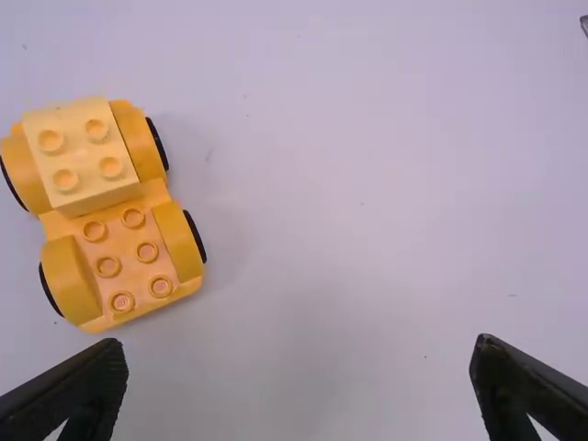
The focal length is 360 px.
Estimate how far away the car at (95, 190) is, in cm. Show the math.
Physical span ~ 9.0 cm
Edges: (63, 103), (141, 315)
Apparent span = sqrt((141 - 63)**2 + (315 - 103)**2) = 226 px
Depth = focal length * physical span / apparent span = 360 * 9.0 / 226 = 14.3 cm
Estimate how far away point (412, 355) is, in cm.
19.8
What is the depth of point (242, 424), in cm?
16.7
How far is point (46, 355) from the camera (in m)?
0.15
